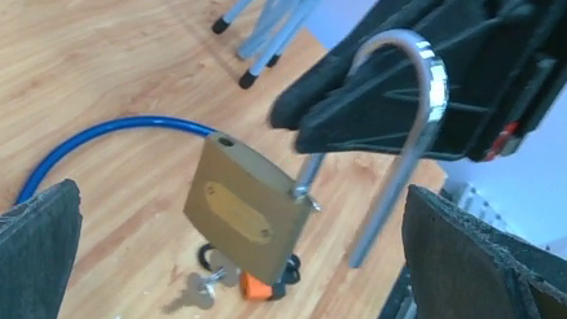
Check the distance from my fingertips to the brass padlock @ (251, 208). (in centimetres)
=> 8.3 cm.
